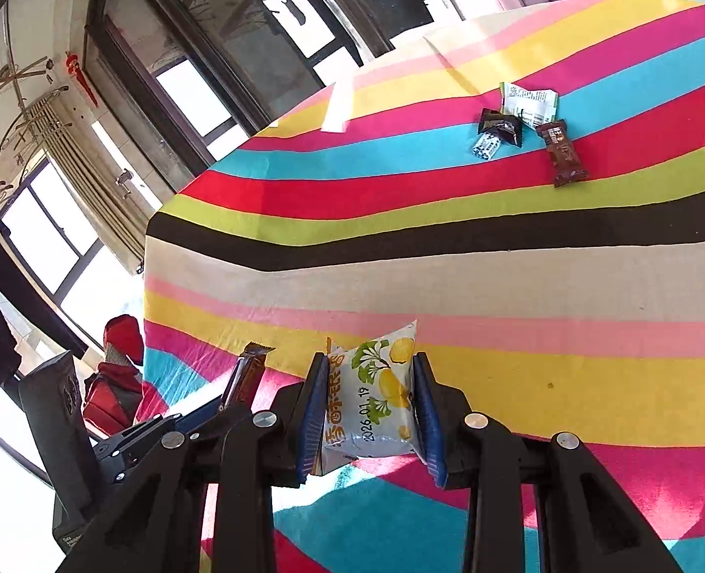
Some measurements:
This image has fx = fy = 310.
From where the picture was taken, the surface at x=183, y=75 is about 225.7 centimeters away.
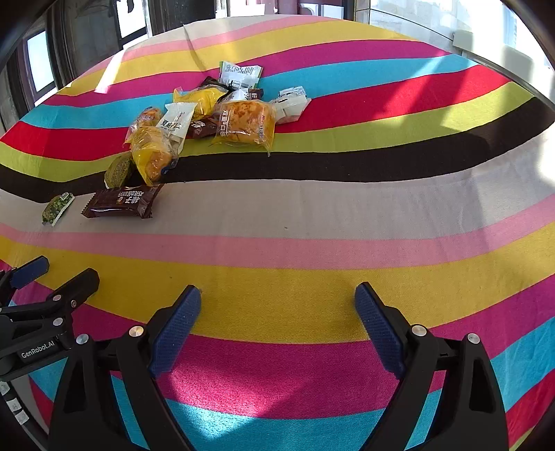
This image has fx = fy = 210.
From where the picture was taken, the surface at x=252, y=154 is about 20.2 centimeters away.
